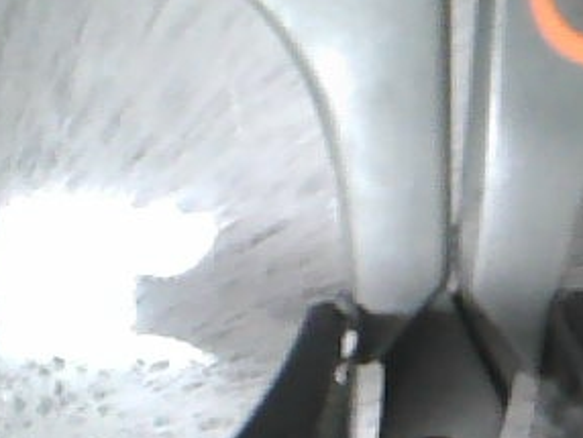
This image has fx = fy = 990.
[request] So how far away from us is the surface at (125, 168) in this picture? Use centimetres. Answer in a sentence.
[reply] In this image, the depth of the surface at (125, 168) is roughly 20.3 cm.
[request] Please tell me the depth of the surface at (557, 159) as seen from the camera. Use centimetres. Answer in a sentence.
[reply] In this image, the depth of the surface at (557, 159) is roughly 10.7 cm.
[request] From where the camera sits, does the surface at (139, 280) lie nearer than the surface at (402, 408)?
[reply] no
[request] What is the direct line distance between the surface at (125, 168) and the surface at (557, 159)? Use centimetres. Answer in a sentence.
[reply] The real-world distance between the surface at (125, 168) and the surface at (557, 159) is approximately 11.4 cm.
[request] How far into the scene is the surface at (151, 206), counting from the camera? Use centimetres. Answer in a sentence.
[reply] Along the camera's viewing axis, the surface at (151, 206) is 20.3 cm out.
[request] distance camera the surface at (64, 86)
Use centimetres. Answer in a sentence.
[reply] The surface at (64, 86) appears at a camera distance of 20.2 cm.
